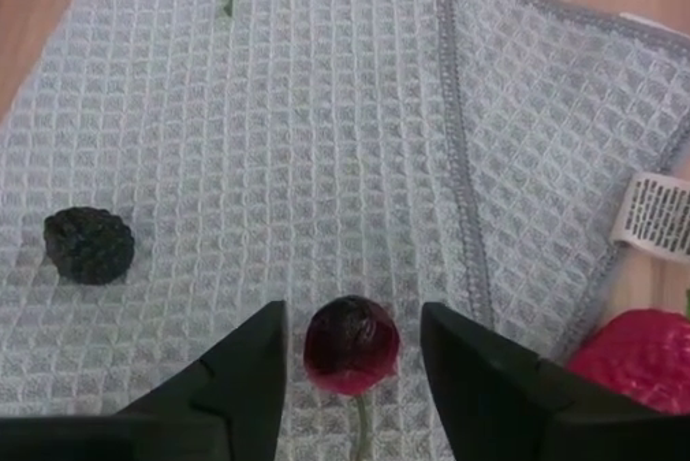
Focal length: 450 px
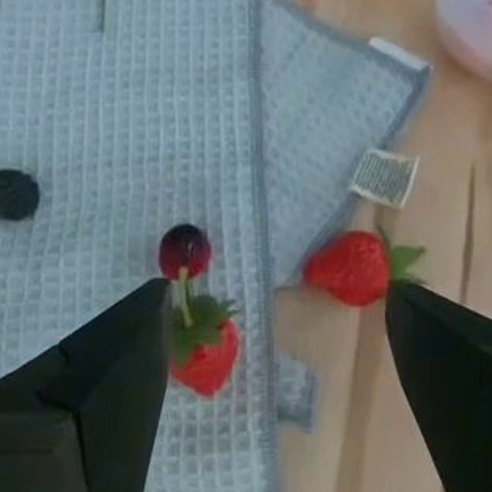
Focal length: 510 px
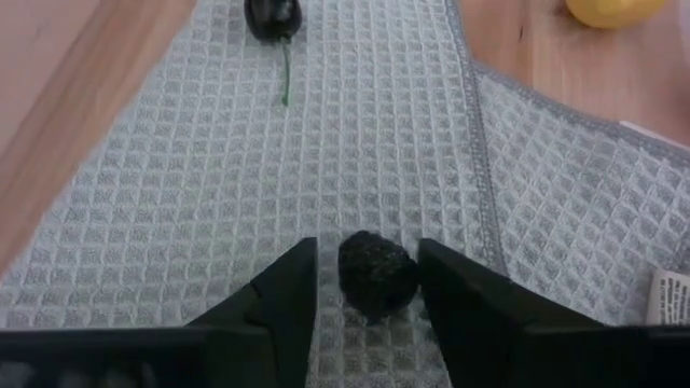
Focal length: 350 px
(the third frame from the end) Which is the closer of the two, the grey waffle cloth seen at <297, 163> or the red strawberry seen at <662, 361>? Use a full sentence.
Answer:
The grey waffle cloth seen at <297, 163> and the red strawberry seen at <662, 361> differ in depth, and the closer of them is the red strawberry.
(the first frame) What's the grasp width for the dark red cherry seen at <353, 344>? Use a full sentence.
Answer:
The dark red cherry seen at <353, 344> is roughly 2.2 cm across.
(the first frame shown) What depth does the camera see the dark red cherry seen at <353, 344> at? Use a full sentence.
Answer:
The camera is separated from the dark red cherry seen at <353, 344> by 10.1 cm.
